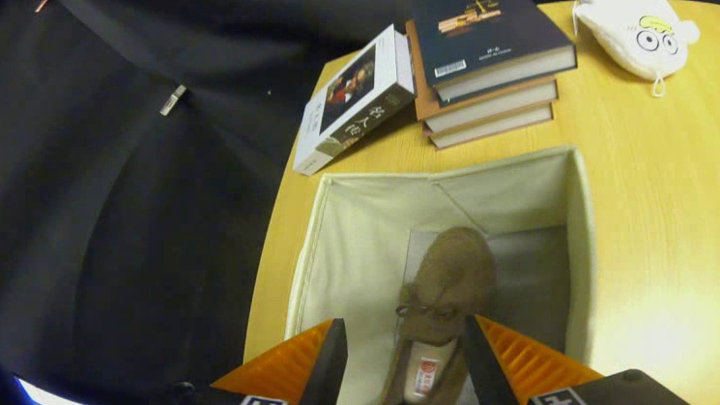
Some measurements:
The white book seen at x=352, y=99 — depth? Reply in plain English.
It's 0.424 m away.
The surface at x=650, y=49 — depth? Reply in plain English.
It's 0.204 m away.
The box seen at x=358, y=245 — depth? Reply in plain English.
It's 0.279 m away.
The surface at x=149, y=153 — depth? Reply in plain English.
It's 0.689 m away.
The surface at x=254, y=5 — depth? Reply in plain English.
It's 0.550 m away.
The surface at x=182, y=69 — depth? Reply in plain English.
It's 0.691 m away.
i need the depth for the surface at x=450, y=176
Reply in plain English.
It's about 0.206 m away.
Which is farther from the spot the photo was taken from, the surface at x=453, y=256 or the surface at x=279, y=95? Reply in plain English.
That's the surface at x=279, y=95.
